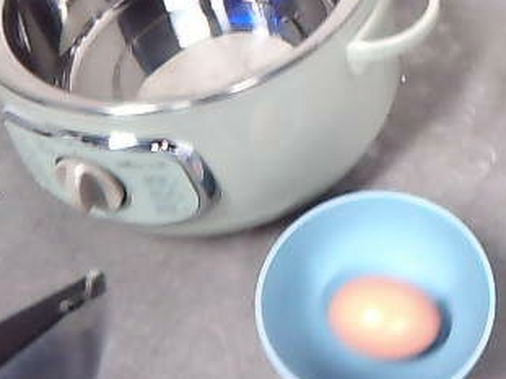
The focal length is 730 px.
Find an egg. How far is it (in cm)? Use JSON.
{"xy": [384, 316], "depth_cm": 37.7}
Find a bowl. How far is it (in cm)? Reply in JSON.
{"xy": [366, 233], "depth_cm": 41.2}
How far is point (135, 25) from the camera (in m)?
0.498
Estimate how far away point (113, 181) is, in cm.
37.3
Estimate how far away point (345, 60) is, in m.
0.382
